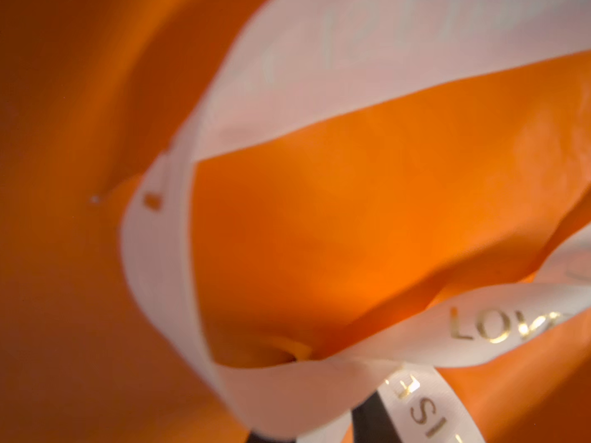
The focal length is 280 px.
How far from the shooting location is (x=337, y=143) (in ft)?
0.256

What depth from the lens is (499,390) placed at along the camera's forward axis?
0.103 meters

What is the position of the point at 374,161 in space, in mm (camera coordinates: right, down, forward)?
(23, -16, 80)

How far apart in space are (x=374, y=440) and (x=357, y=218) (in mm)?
52

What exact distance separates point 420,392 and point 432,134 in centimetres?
8.1

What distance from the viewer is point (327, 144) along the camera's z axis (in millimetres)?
78

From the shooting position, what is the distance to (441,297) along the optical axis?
3.76 inches

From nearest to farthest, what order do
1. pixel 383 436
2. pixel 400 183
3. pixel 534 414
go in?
1. pixel 383 436
2. pixel 400 183
3. pixel 534 414

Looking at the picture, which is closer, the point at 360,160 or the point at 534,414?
the point at 360,160

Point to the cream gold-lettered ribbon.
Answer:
[497, 322]

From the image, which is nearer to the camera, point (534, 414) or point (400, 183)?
point (400, 183)

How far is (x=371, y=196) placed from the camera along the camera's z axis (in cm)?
8.3

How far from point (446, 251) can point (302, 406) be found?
64 millimetres

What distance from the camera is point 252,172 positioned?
7.7 cm

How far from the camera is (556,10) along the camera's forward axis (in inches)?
2.90

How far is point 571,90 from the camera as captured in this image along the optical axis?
8.1 cm

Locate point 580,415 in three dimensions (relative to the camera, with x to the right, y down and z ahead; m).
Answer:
(0.108, 0.069, 0.098)

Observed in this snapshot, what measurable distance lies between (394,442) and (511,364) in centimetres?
7.2
